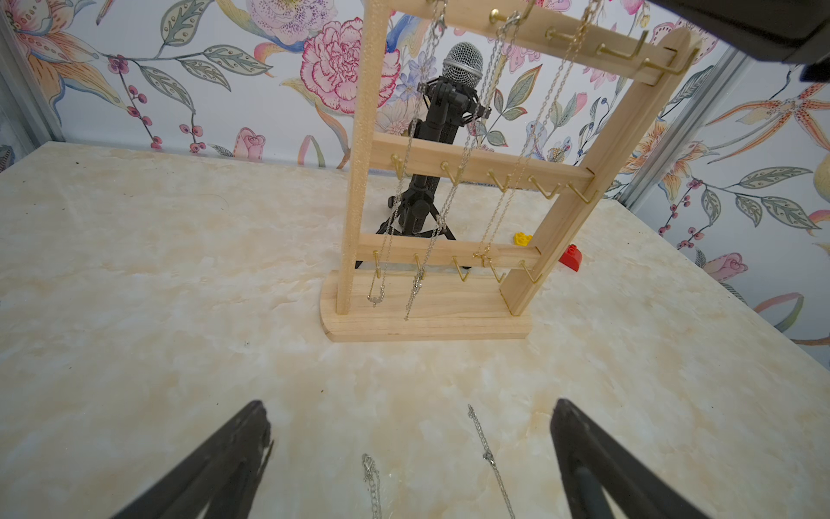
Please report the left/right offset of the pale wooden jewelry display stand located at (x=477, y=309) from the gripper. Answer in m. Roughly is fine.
right 0.08

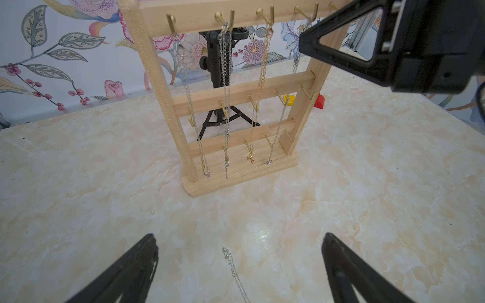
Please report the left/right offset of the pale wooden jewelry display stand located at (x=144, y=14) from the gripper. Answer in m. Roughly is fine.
left 0.08

